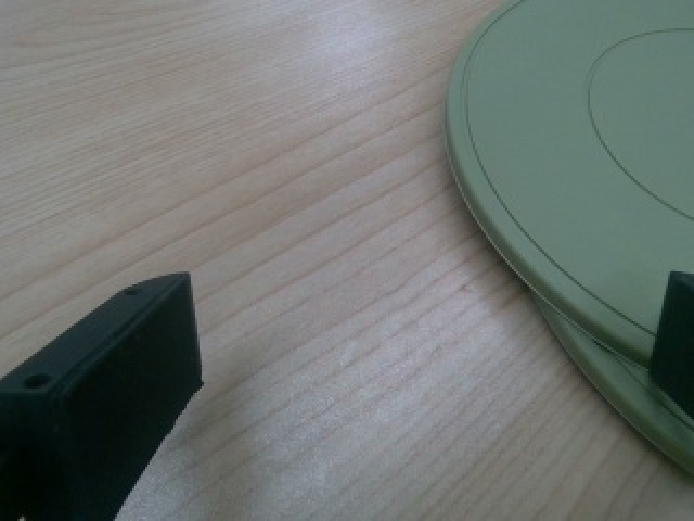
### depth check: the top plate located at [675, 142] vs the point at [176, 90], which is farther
the point at [176, 90]

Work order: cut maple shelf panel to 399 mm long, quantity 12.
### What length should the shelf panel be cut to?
399 mm

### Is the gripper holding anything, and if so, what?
The gripper isn't holding anything between its fingers.

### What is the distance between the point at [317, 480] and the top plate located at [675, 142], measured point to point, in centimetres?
11.9 cm

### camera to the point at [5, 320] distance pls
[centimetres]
12.0 cm

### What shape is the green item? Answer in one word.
round

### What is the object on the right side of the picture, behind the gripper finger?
stacked green discs, like plates

